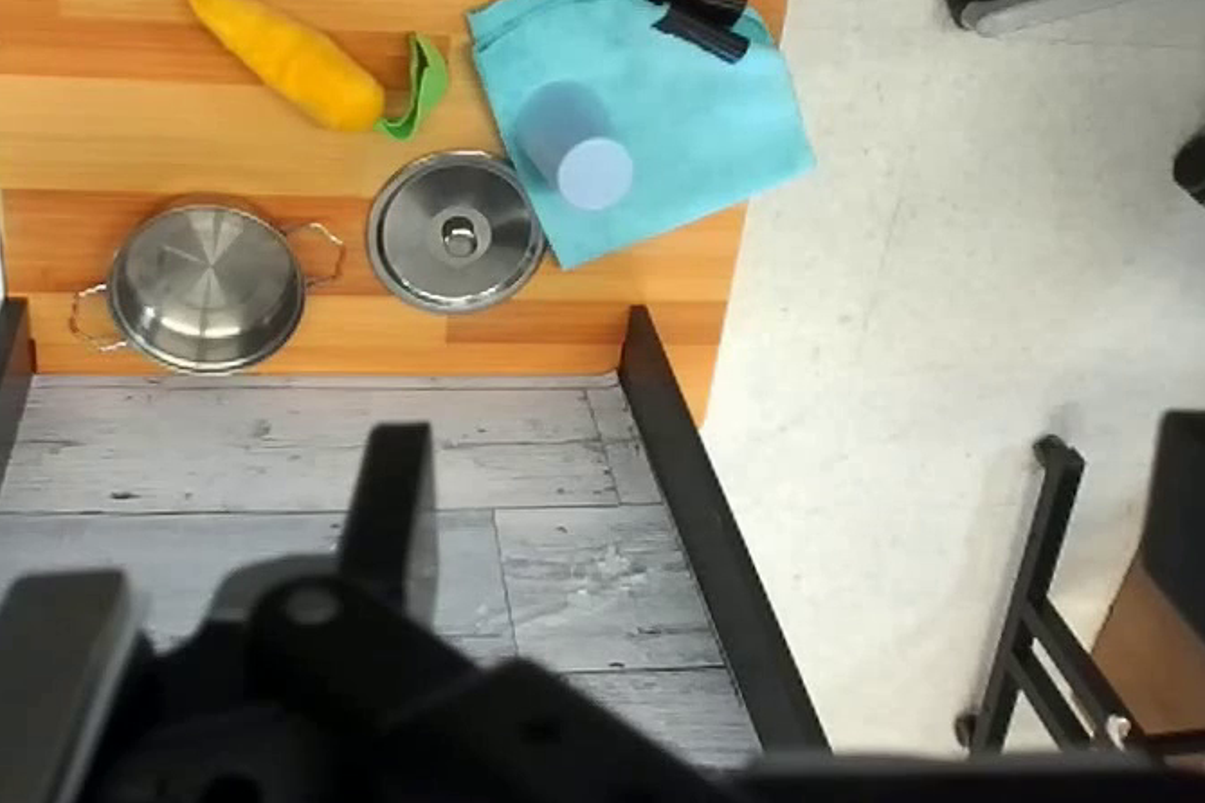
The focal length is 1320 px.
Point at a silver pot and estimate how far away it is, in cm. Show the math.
Pixel: (208, 287)
Edge pixels: (187, 371), (225, 204)
Apparent span = √((225 − 187)² + (371 − 204)²) = 171 px
True span ≈ 9.2 cm
Depth = focal length × true span / apparent span = 1320 × 9.2 / 171 = 71.0 cm
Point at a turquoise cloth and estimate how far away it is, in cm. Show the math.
Pixel: (708, 123)
Edge pixels: (502, 146), (772, 40)
Apparent span = √((772 − 502)² + (146 − 40)²) = 290 px
True span ≈ 14.4 cm
Depth = focal length × true span / apparent span = 1320 × 14.4 / 290 = 65.5 cm
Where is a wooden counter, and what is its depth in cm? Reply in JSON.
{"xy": [107, 101], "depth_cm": 64.7}
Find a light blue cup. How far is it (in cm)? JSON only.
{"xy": [575, 143], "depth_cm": 61.5}
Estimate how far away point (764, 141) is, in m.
0.659
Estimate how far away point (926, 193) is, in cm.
134.1
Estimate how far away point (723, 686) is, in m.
0.535
